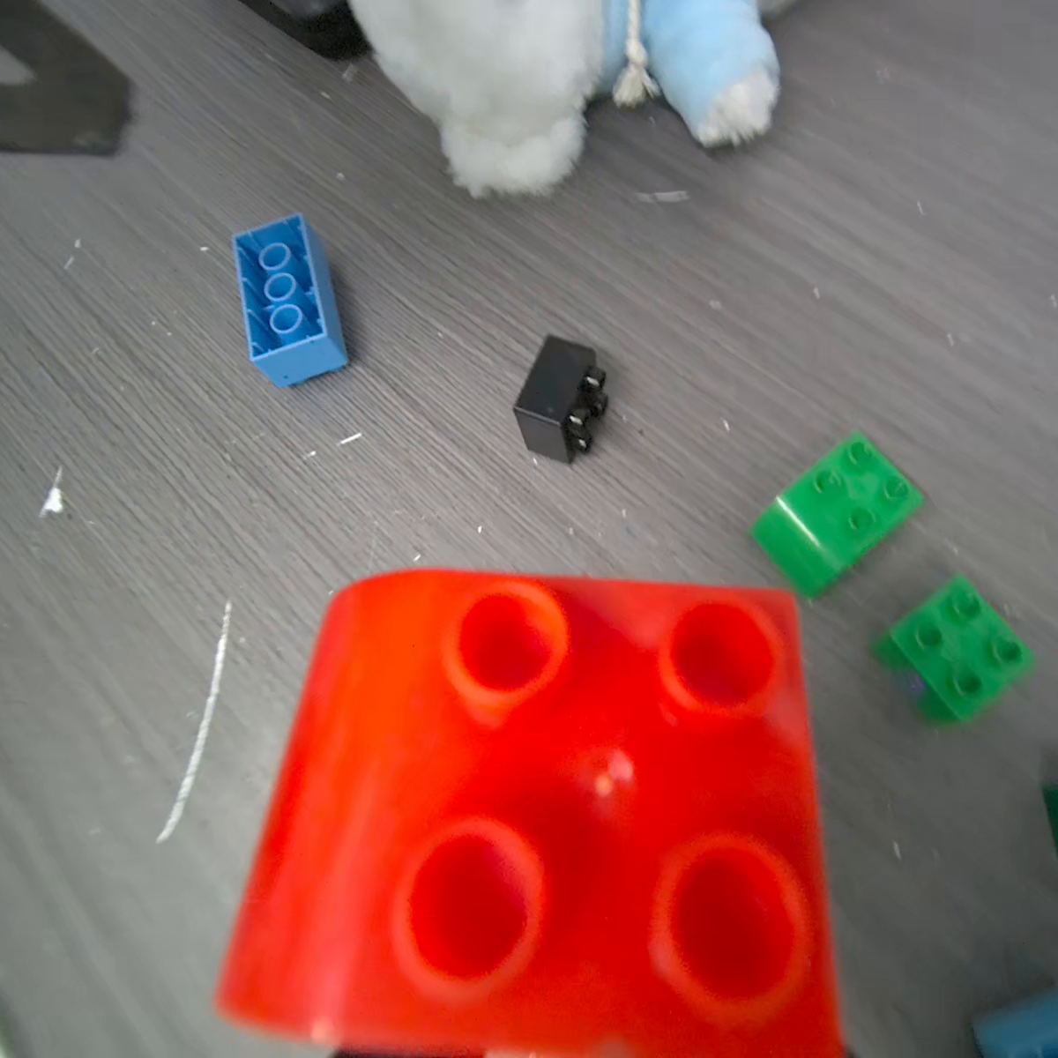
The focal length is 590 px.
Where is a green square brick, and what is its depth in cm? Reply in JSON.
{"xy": [855, 497], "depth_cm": 19.9}
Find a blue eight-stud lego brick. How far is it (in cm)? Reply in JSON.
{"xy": [296, 346], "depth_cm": 23.3}
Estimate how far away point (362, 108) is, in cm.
30.5
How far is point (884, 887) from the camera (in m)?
0.18
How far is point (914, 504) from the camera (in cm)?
19.7
